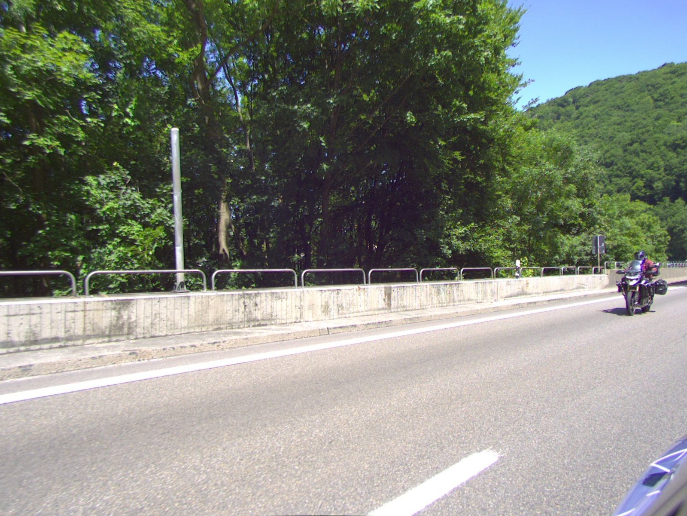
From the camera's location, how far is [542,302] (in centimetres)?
1551

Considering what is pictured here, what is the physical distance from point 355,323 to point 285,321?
1.51 meters

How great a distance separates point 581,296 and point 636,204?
36138 mm

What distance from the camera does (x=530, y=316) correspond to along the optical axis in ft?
38.7

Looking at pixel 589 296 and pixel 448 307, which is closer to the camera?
pixel 448 307

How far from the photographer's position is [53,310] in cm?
598

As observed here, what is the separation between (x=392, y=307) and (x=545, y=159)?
1898 cm

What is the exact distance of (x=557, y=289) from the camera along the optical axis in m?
18.2

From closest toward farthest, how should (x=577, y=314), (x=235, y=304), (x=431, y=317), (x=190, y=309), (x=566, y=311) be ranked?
1. (x=190, y=309)
2. (x=235, y=304)
3. (x=431, y=317)
4. (x=577, y=314)
5. (x=566, y=311)

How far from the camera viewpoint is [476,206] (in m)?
24.0

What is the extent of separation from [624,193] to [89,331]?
5338 centimetres

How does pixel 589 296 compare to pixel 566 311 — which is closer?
pixel 566 311

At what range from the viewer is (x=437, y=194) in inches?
797

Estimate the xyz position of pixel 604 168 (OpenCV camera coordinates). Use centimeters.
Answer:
(2316, -761, 3902)

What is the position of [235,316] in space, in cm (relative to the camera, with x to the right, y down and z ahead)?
(-205, 107, 800)

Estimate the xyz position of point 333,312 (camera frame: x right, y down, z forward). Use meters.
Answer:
(-0.24, 1.19, 9.71)

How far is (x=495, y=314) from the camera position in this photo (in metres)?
12.2

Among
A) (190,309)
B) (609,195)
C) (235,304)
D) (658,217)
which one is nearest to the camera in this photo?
(190,309)

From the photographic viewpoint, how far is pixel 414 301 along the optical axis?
11688mm

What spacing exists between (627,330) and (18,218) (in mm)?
19866

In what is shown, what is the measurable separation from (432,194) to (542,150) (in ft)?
40.6

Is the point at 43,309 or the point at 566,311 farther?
the point at 566,311

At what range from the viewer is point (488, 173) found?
2289 cm
